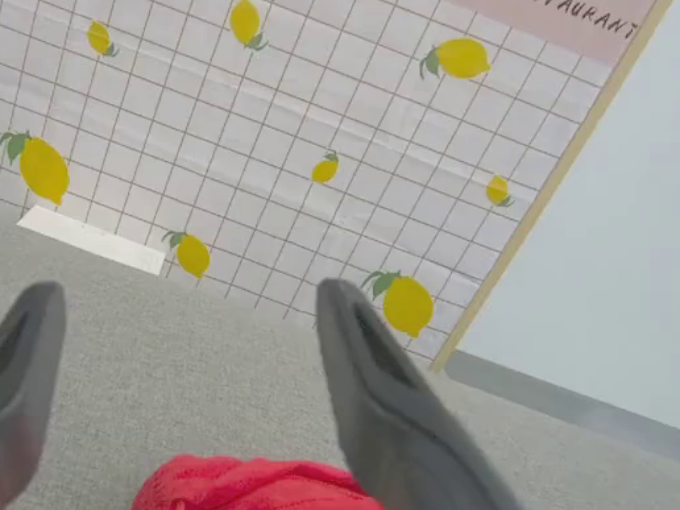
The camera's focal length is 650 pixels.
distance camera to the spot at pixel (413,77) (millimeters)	929
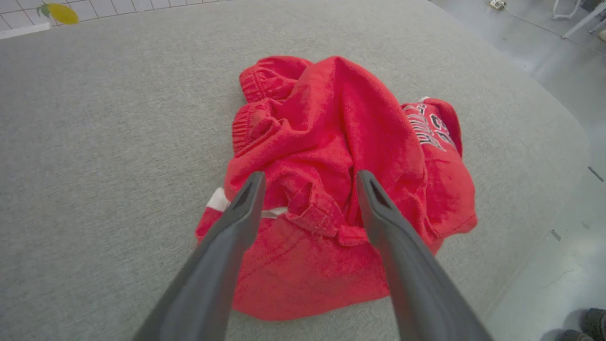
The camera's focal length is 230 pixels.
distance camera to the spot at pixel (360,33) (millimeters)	329
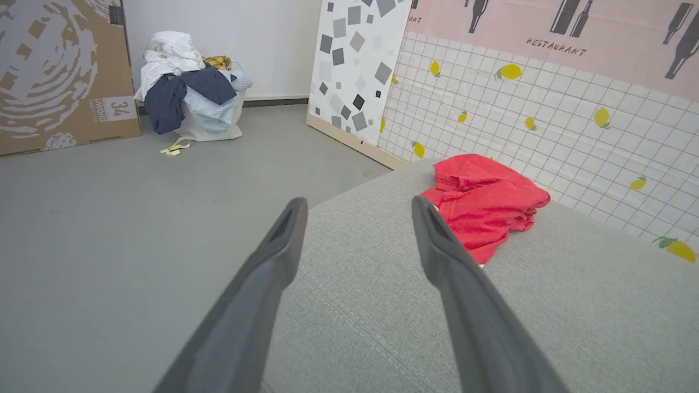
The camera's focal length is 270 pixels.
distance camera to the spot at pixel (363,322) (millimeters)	260
